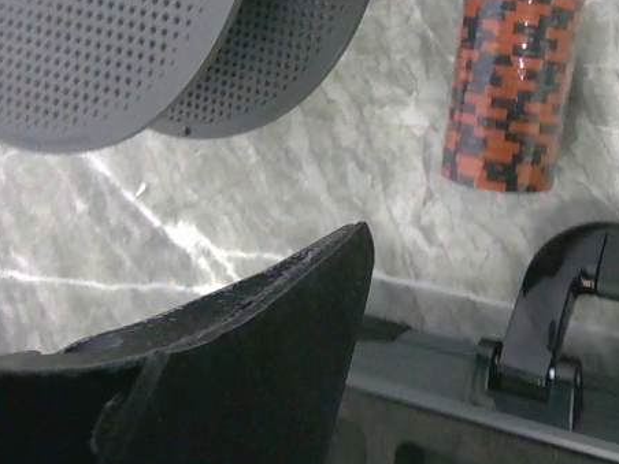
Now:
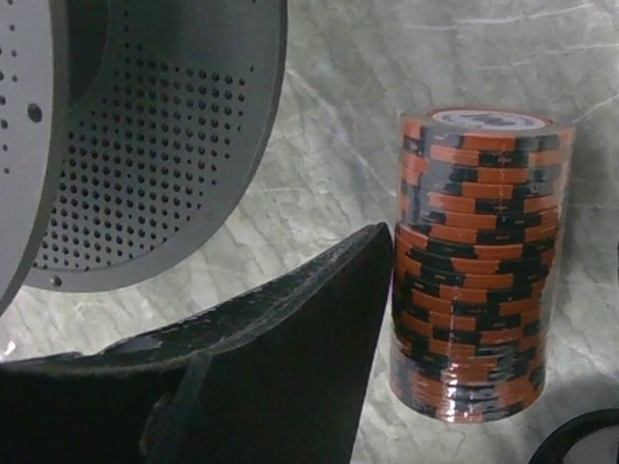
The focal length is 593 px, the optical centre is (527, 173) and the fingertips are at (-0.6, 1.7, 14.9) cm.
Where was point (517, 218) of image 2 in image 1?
[540, 40]
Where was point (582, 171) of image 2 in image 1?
[591, 40]
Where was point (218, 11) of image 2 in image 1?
out of view
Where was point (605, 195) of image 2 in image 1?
[606, 57]
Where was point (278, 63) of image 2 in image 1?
out of view
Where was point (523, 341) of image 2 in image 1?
[540, 136]
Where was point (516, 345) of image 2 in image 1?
[535, 138]
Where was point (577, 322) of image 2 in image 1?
[580, 157]
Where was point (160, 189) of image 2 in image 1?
[276, 57]
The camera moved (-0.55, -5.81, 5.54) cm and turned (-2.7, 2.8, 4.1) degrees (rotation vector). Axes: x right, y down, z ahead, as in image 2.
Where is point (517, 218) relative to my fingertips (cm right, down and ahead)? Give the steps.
Match in image 1: (540, 40)
Lens distortion: small
Corrected for the turn = (540, 40) rotated by (2.7, -2.8, -4.1) degrees = (500, 11)
Disparity in y = 11 - 218 = -207 px
Pixels from centre = 11 - 173 = -162 px
Depth = (focal length * move down - pixels from centre * move ahead) / disparity = (593 * (-5.81) - (-162) * 5.54) / (-207) = (-3445.33 - (-897.48)) / (-207) = -2547.85 / (-207) = 12.3 cm
Right of the camera = (x - centre x) * depth / focal length = (517 - 527) * 12.3 / 593 = -0.2 cm
Down from the camera = (y - centre y) * depth / focal length = (218 - 173) * 12.3 / 593 = 0.9 cm
From the fingertips = (right, down, depth) - fingertips = (-0.2, 0.9, 12.3) - (-0.6, 1.7, 14.9) = (0.4, -0.8, -2.6) cm
Between the fingers? no
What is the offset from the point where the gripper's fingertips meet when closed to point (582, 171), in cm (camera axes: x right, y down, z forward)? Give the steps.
Match in image 1: (591, 40)
Lens distortion: small
Corrected for the turn = (591, 40) rotated by (2.7, -2.8, -4.1) degrees = (552, 8)
Disparity in y = 8 - 171 = -163 px
Pixels from centre = 8 - 173 = -165 px
Depth = (focal length * move down - pixels from centre * move ahead) / disparity = (593 * (-5.81) - (-165) * 5.54) / (-163) = (-3445.33 - (-914.1)) / (-163) = -2531.23 / (-163) = 15.5 cm
Right of the camera = (x - centre x) * depth / focal length = (582 - 527) * 15.5 / 593 = 1.4 cm
Down from the camera = (y - centre y) * depth / focal length = (171 - 173) * 15.5 / 593 = -0.1 cm
From the fingertips = (right, down, depth) - fingertips = (1.4, -0.1, 15.5) - (-0.6, 1.7, 14.9) = (2.0, -1.8, 0.6) cm
Between the fingers? no
